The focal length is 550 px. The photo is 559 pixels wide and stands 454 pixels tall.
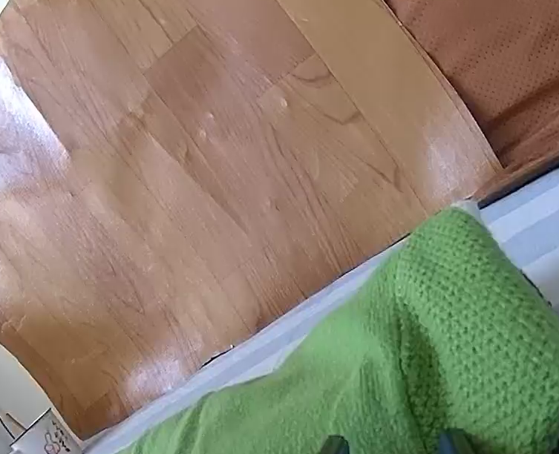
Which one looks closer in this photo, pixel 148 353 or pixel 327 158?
pixel 327 158

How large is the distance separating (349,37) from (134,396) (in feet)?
1.955

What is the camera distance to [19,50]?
720mm

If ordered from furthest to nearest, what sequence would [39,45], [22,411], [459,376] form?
[22,411] > [39,45] > [459,376]

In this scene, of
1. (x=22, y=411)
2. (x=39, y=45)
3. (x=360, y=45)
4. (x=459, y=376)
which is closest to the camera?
(x=459, y=376)

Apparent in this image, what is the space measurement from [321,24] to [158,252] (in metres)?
0.356

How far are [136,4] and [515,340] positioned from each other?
2.177 ft

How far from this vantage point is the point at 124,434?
2.272 ft

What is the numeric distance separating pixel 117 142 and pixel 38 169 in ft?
0.465

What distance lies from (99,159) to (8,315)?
13.12 inches

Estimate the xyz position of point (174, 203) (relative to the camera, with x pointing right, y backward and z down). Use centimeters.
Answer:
(-13.5, -71.9, -3.2)

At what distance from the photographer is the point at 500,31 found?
543 millimetres

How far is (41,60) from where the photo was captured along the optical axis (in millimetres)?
714

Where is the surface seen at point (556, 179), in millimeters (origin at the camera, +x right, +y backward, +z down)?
(200, -380, -40)

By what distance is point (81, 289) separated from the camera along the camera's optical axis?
2.625 feet

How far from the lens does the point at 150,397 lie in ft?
2.667

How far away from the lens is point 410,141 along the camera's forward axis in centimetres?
60.2

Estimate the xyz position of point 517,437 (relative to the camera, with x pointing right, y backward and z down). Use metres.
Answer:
(0.053, -0.114, 0.047)

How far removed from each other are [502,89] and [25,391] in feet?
2.874

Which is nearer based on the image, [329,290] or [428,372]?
[428,372]

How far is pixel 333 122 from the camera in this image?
63.2 cm

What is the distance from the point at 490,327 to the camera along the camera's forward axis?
0.134 metres

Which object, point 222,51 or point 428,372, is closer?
point 428,372
